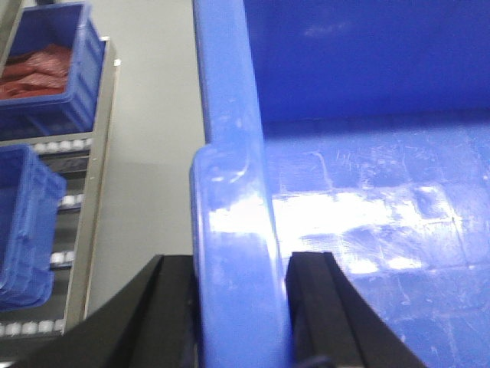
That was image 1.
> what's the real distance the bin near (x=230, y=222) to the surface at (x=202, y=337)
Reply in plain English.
The distance separating the bin near (x=230, y=222) and the surface at (x=202, y=337) is roughly 0.030 meters.
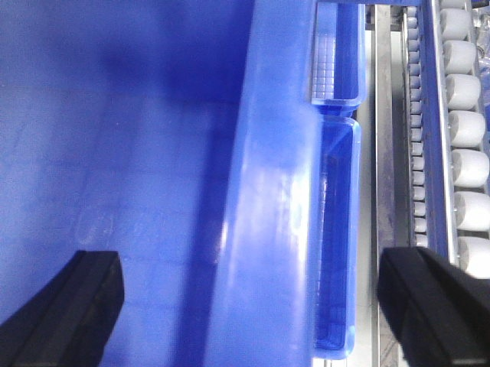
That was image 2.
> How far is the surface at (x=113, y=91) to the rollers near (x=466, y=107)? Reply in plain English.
Measured point to point, the surface at (x=113, y=91) and the rollers near (x=466, y=107) are 0.295 meters apart.
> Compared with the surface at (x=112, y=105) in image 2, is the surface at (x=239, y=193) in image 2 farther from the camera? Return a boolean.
False
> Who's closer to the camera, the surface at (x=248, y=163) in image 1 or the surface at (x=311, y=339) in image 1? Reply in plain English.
Between the surface at (x=248, y=163) in image 1 and the surface at (x=311, y=339) in image 1, the one closer to the camera is the surface at (x=311, y=339) in image 1.
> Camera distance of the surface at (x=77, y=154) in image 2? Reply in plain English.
The estimated depth of the surface at (x=77, y=154) in image 2 from the camera is 0.292 meters.
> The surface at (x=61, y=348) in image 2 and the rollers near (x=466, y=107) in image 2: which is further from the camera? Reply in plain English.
Of the pair the surface at (x=61, y=348) in image 2 and the rollers near (x=466, y=107) in image 2, the one farther out is the rollers near (x=466, y=107) in image 2.
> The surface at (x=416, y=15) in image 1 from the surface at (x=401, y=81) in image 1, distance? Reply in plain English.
Measured point to point, the surface at (x=416, y=15) in image 1 and the surface at (x=401, y=81) in image 1 are 0.062 meters apart.
